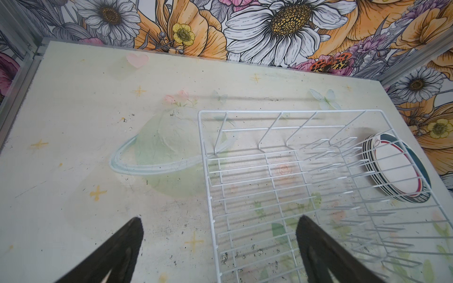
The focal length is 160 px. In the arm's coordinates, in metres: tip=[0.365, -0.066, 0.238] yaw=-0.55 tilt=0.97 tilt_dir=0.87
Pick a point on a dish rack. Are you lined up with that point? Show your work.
Dish rack: at (291, 170)
Where the gripper would land if lowered vertically: (191, 227)
Error right in the picture: about 0.230 m
Error up in the picture: about 0.111 m
Picture right, in the arm's axes = (cos(yaw), sin(yaw)) = (cos(-0.55), sin(-0.55)) = (0.853, -0.523)
Picture up, in the arm's axes = (-sin(yaw), cos(yaw)) = (0.523, 0.853)
Move = error right * picture right + error up * picture up = 0.230 * (0.853, -0.523) + 0.111 * (0.523, 0.853) = (0.254, -0.026) m
Target = tip + move = (0.365, -0.066) + (0.254, -0.026) = (0.619, -0.092) m
Length of the move = sqrt(0.254^2 + (-0.026)^2) = 0.255 m
Lined up (within 0.02 m)? 0.255 >= 0.02, so no
